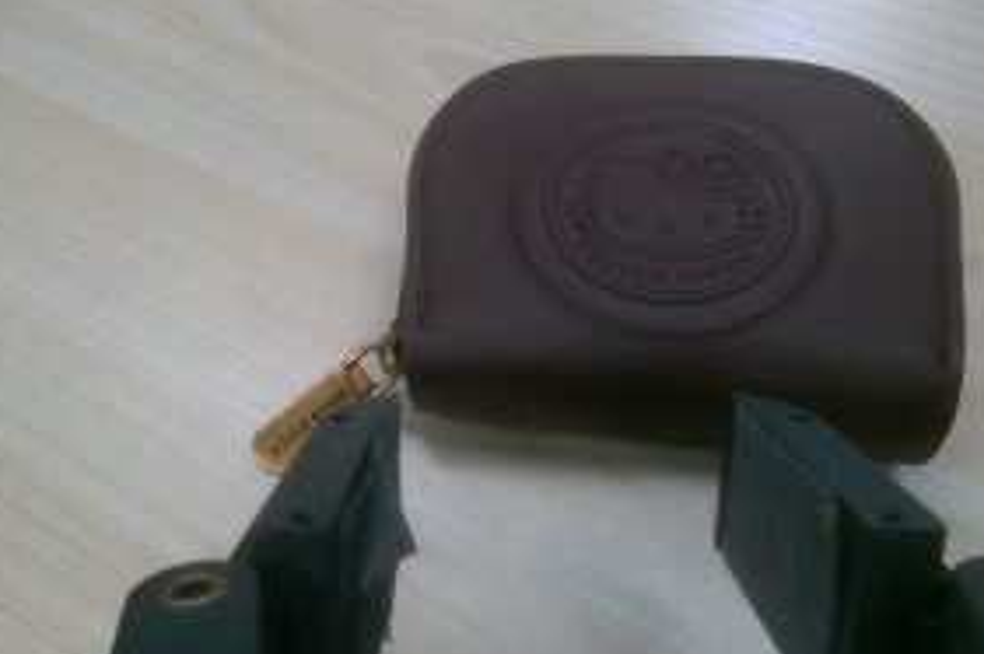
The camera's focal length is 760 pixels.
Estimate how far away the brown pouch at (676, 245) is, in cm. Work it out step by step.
Physical size ≈ 10.2 cm
Edges: (410, 221), (957, 272)
Apparent size = √((957 - 410)² + (272 - 221)²) = 549 px
Distance = focal length × physical size / apparent size = 760 × 10.2 / 549 = 14.1 cm
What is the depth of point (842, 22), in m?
0.22
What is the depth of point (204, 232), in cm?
18.0
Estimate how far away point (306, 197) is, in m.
0.18
